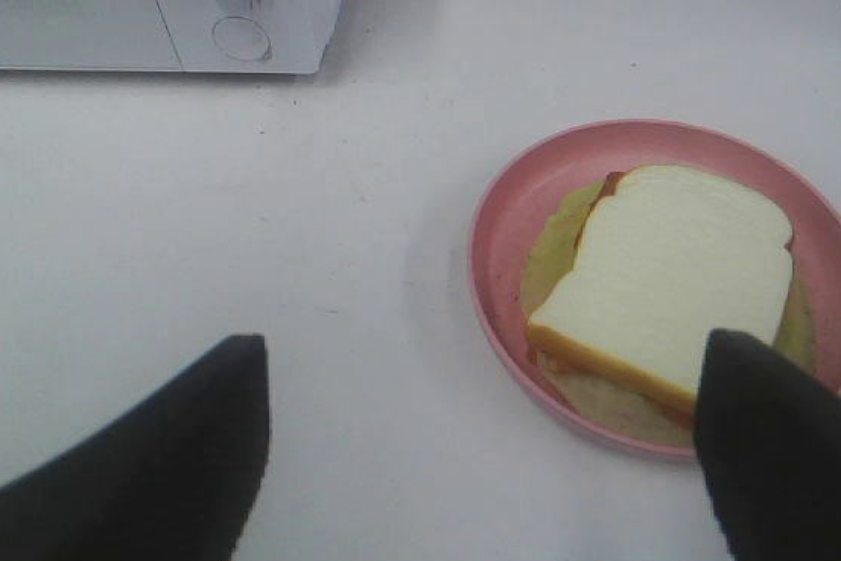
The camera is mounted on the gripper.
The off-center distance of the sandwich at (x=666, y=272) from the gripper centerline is 9 cm right.
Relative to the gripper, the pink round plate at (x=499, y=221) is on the right.
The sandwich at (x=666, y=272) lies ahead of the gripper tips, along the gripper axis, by 23 cm.
